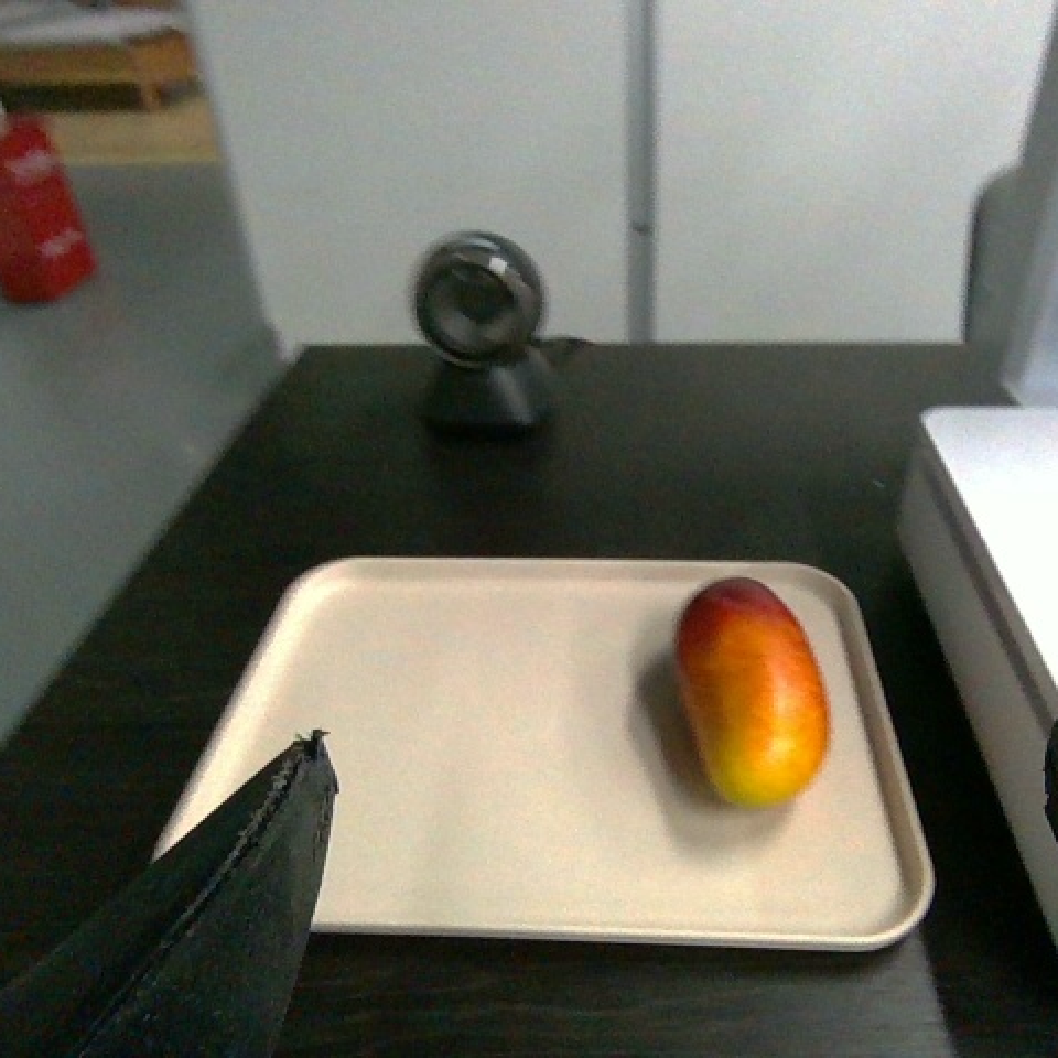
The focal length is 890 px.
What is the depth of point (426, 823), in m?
0.372
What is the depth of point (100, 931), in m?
0.070
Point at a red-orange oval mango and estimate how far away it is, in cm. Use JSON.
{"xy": [752, 688], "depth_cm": 35.9}
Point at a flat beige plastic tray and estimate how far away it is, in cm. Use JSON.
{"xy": [430, 752], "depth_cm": 40.3}
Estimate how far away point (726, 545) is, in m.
0.523
